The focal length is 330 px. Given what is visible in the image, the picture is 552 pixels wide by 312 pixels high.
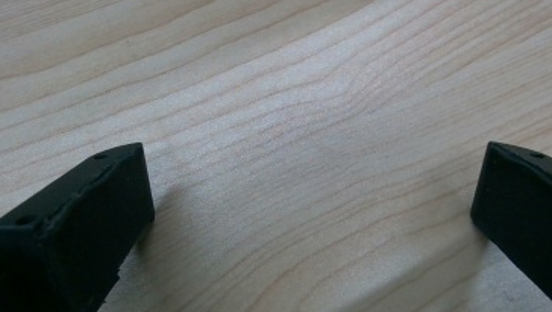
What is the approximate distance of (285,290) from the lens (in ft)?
0.288

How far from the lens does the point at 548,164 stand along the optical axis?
2.66 inches

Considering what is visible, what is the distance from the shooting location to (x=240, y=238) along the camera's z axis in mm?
94

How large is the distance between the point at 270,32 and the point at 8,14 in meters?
0.100

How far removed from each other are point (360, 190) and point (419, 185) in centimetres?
1.8

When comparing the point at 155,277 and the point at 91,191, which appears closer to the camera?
the point at 91,191

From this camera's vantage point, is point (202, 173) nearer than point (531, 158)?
No

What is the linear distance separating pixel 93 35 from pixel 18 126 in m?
0.041

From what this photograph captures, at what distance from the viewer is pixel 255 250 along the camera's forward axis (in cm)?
9.2

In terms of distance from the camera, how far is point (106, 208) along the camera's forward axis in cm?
6.9

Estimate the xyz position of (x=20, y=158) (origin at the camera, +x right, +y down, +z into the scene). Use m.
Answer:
(-0.080, 0.001, 0.106)

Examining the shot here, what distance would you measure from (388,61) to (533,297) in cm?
8.4

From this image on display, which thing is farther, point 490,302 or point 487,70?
point 487,70

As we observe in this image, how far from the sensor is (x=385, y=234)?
0.093 meters

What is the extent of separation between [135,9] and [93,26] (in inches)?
0.66

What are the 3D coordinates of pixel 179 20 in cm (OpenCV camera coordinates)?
(-3.6, -5.1, 12.7)

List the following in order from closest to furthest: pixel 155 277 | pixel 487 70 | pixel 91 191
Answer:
pixel 91 191
pixel 155 277
pixel 487 70

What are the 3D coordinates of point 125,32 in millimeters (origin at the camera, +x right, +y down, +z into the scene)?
(-56, -46, 125)

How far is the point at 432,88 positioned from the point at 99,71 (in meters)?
0.117

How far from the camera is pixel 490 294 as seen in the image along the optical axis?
0.279ft

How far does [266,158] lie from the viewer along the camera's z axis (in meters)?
0.103

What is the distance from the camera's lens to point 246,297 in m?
0.087

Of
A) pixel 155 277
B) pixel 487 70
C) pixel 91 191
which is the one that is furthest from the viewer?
pixel 487 70
